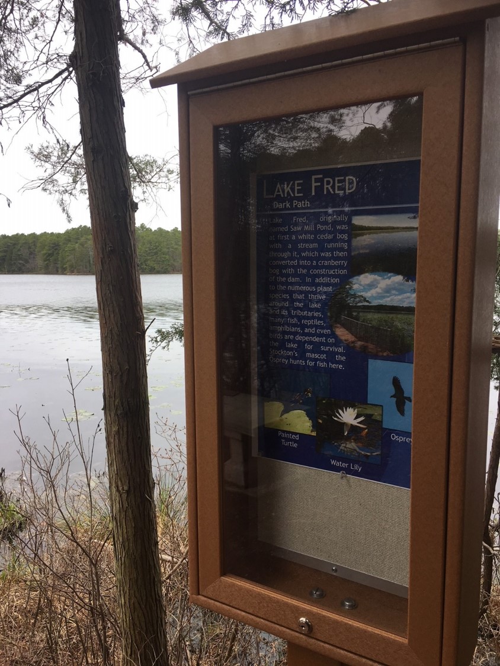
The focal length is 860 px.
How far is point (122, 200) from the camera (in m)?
1.690
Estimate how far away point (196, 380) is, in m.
1.300
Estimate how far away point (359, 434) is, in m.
1.249
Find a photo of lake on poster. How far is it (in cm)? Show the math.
Location: (384, 243)
Edge pixels: (351, 251), (417, 235)
Apparent size = √((417 - 351)² + (251 - 235)²) = 68 px
Actual size ≈ 9.3 cm
Depth = focal length × actual size / apparent size = 860 × 9.3 / 68 = 117.6 cm
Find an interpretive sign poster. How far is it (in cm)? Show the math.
Location: (338, 316)
Edge pixels: (338, 167), (338, 470)
Apparent size = 470 - 167 = 303 px
Actual size ≈ 44.0 cm
Depth = focal length × actual size / apparent size = 860 × 44.0 / 303 = 124.9 cm
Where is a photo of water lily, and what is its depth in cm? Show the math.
Location: (349, 430)
Edge pixels: (316, 411), (381, 447)
Apparent size = √((381 - 316)² + (447 - 411)²) = 74 px
Actual size ≈ 10.9 cm
Depth = focal length × actual size / apparent size = 860 × 10.9 / 74 = 126.7 cm
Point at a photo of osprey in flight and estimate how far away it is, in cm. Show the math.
Location: (399, 395)
Edge pixels: (394, 375), (403, 415)
Apparent size = √((403 - 394)² + (415 - 375)²) = 41 px
Actual size ≈ 5.8 cm
Depth = focal length × actual size / apparent size = 860 × 5.8 / 41 = 121.7 cm
